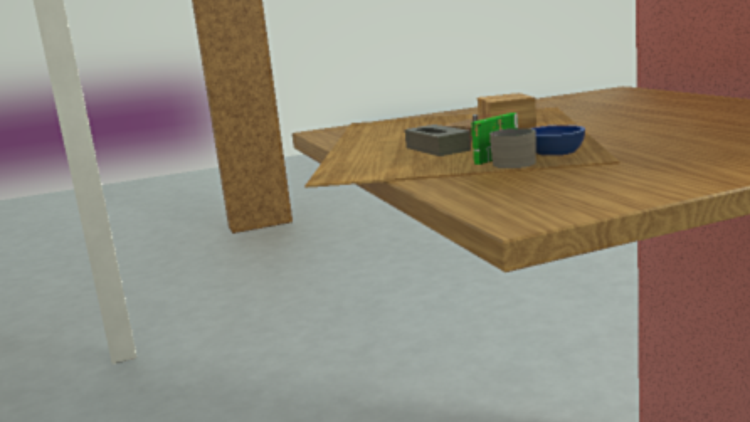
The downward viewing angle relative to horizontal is 15 degrees.
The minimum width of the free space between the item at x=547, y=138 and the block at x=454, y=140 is 7.5 cm.
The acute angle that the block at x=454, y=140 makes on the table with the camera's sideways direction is 64 degrees.
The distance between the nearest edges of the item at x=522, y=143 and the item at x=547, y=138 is 1.3 cm.
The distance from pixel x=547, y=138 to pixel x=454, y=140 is 12.5 cm.
